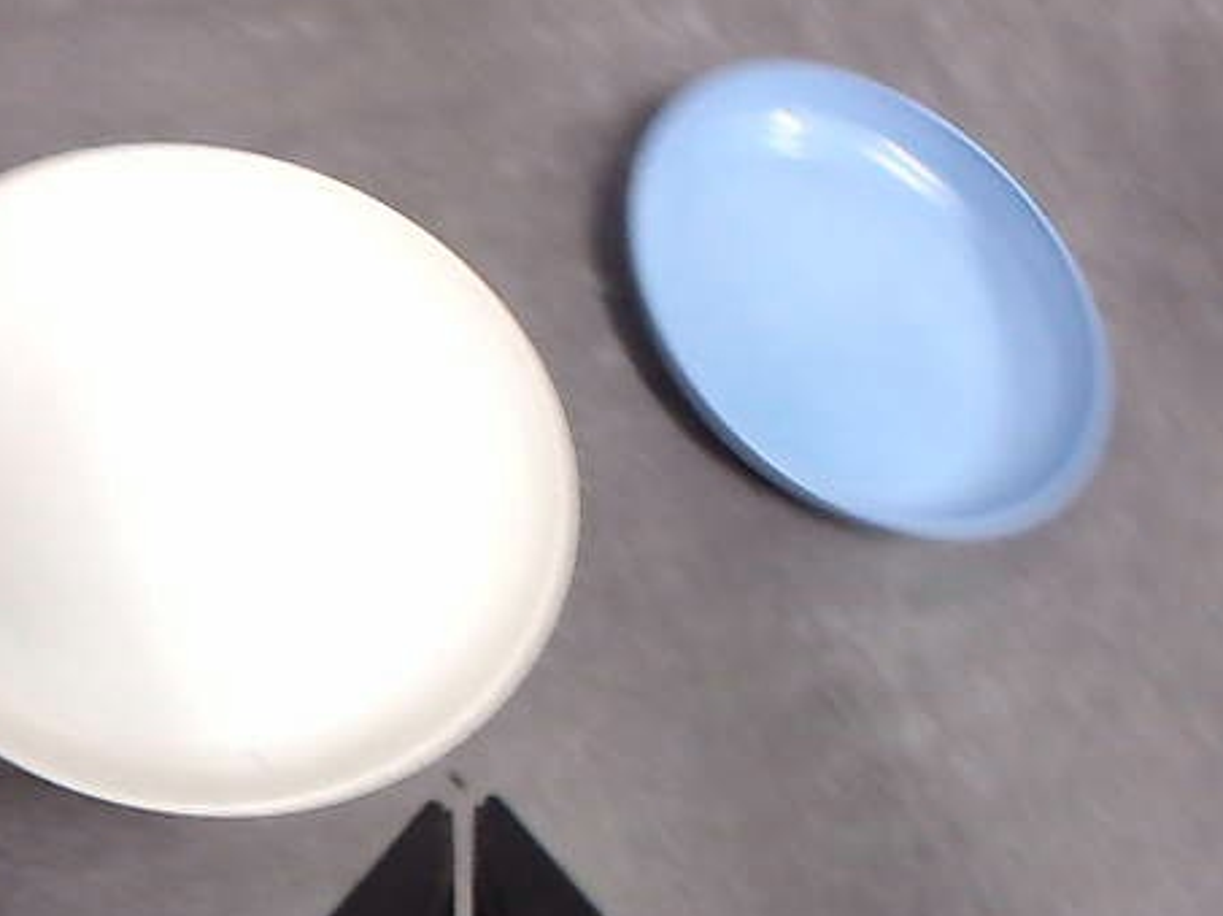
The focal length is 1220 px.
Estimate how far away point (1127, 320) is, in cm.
53.2
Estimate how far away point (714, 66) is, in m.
0.51
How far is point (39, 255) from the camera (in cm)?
35.3
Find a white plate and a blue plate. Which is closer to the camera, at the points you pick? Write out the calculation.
White plate: pixel (193, 474), depth ~ 35.6 cm
Blue plate: pixel (867, 293), depth ~ 47.7 cm
Comparison: 35.6 < 47.7
Answer: white plate
